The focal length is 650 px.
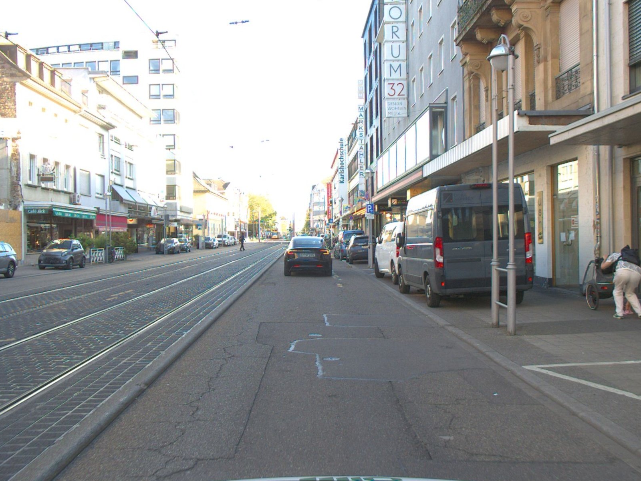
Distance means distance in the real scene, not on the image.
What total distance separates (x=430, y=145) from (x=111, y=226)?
99.6ft

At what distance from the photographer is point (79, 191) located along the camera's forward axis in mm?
47498

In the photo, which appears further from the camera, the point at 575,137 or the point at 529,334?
the point at 575,137

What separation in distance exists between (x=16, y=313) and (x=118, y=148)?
161 ft

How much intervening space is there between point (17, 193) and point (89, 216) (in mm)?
7234

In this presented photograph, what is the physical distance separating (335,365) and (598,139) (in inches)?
320

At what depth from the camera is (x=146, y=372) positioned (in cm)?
679

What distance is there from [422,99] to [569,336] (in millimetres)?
27090

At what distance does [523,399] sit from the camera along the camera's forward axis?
623 cm

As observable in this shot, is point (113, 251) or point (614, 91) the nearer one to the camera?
point (614, 91)

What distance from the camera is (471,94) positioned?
82.8 feet

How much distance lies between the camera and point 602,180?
14402 mm

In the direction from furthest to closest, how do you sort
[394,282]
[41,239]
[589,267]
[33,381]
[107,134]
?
[107,134], [41,239], [394,282], [589,267], [33,381]

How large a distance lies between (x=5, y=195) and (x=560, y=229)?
105ft

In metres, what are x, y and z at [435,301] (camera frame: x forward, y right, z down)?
(13.80, 2.45, 1.24)

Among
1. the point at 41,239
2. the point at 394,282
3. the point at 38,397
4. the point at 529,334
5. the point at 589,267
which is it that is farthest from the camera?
the point at 41,239

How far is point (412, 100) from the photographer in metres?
38.1

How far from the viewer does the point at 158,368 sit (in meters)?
7.03

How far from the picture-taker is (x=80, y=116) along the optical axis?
4806cm

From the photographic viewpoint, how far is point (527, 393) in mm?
6497

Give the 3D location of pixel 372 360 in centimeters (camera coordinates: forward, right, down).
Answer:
(794, 64, 141)

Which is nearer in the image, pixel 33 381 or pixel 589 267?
pixel 33 381

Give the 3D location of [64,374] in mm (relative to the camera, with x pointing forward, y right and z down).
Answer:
(6833, -2707, 1350)
